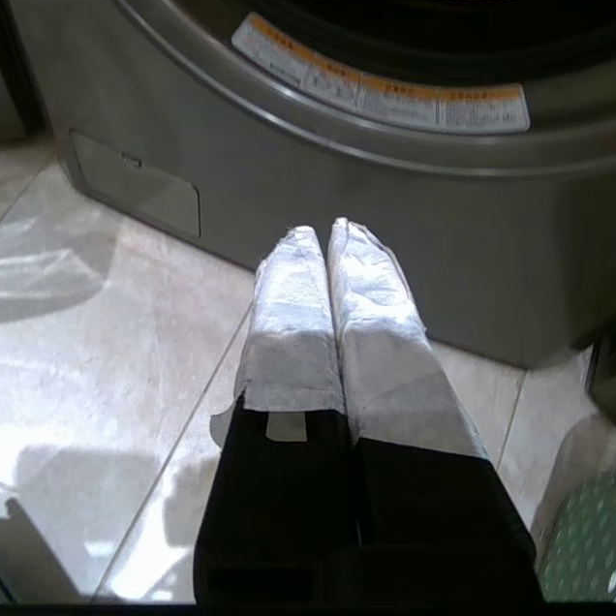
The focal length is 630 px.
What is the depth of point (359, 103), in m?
0.50
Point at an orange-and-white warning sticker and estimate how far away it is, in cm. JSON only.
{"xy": [470, 110], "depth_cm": 47.9}
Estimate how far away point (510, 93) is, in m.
0.46
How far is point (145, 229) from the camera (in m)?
0.80
